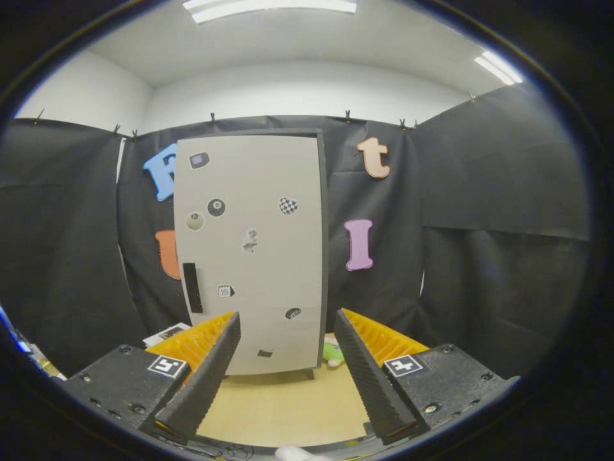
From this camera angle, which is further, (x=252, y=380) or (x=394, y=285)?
(x=394, y=285)

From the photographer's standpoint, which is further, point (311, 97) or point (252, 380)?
point (311, 97)

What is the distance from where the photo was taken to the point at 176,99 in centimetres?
98.4

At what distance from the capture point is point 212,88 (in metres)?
1.016

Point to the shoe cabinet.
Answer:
[251, 256]

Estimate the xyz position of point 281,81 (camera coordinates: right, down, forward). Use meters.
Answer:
(-0.130, -1.207, 1.067)

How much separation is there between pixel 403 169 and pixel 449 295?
0.884 meters

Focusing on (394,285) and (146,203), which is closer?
(146,203)

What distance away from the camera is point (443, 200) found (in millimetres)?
886

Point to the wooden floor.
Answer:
(283, 410)

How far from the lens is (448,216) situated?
2.823 feet

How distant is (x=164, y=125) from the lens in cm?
98.8

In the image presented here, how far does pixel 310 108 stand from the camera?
1.101 meters

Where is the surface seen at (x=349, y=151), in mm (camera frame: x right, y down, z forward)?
(266, -539, 1134)

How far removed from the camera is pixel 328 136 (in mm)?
1112

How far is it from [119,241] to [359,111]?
1835mm

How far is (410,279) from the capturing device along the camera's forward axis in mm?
1163

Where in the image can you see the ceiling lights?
(270, 6)

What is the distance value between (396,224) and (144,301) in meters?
1.690

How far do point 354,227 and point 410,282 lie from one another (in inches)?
21.82
